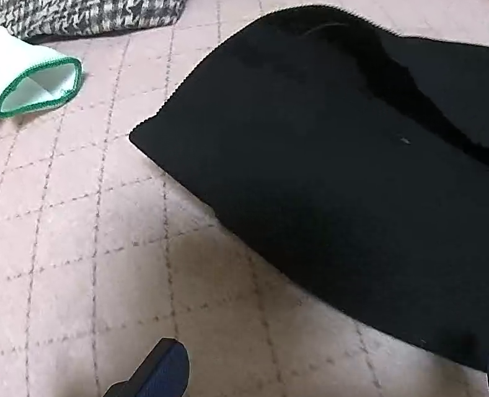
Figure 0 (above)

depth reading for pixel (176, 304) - 0.141 meters
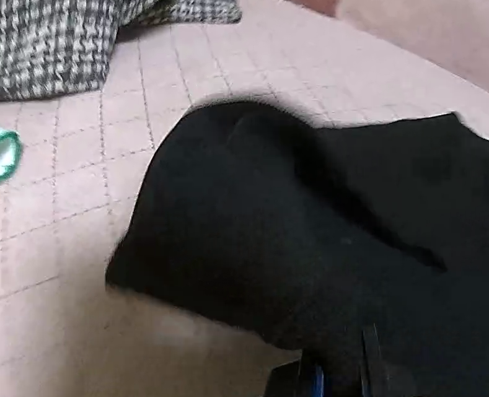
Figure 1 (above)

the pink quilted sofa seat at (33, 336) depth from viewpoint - 0.156 meters
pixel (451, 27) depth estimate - 0.411 meters
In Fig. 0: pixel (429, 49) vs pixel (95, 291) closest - Pixel (95, 291)
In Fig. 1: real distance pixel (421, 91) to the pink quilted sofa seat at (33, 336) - 0.387 meters
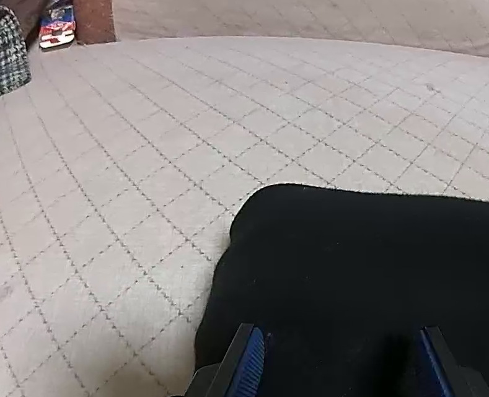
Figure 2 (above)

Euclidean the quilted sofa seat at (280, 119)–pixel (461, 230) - 0.208 meters
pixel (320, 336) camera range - 0.123 meters
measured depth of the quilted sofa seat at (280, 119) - 0.322 meters
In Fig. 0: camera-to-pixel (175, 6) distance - 0.267 meters
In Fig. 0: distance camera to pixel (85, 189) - 0.180 meters
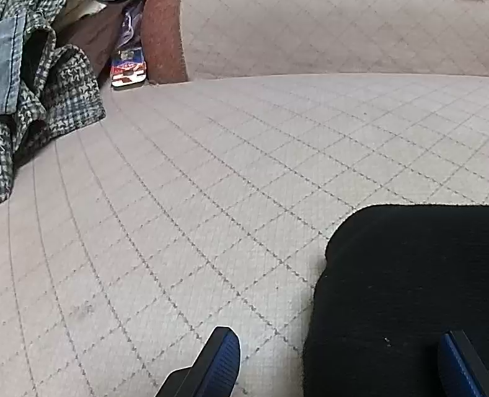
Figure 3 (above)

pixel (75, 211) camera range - 0.312 meters
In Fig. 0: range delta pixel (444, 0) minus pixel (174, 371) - 0.208 meters
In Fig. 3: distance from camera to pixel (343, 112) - 0.375 meters
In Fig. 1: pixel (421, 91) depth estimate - 0.353 meters
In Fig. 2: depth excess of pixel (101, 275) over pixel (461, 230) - 0.072 meters
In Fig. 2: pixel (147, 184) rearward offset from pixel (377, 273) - 0.131 meters
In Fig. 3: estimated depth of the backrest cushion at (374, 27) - 0.497 meters
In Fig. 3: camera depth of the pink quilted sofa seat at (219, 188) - 0.300 meters
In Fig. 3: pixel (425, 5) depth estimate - 0.463 meters
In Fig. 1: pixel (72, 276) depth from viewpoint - 0.179 meters
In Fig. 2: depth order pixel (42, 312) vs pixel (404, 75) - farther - Pixel (404, 75)
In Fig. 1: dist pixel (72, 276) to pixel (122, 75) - 0.181 meters
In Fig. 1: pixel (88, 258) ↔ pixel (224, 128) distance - 0.096 meters
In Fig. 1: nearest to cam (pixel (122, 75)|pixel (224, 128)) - Pixel (224, 128)
